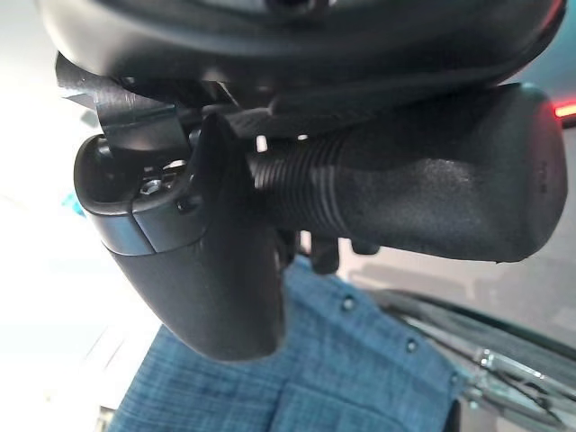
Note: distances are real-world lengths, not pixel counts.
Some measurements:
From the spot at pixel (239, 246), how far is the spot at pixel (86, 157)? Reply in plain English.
A straight line from the spot at pixel (239, 246) to the spot at pixel (86, 157) would be 4.0 cm long.

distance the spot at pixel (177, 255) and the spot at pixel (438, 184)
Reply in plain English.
distance from the spot at pixel (177, 255) to the spot at pixel (438, 184) is roughly 5.6 cm

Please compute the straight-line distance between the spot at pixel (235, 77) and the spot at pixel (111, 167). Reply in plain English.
Measured point to point, the spot at pixel (235, 77) and the spot at pixel (111, 167) are 3.7 cm apart.

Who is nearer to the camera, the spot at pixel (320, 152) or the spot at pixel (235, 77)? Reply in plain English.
Measured from the camera, the closer of the spot at pixel (320, 152) and the spot at pixel (235, 77) is the spot at pixel (235, 77).

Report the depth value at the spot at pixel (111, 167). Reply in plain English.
The spot at pixel (111, 167) sits 6.2 cm from the camera.

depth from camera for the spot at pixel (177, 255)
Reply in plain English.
The spot at pixel (177, 255) is at a depth of 6.0 cm.

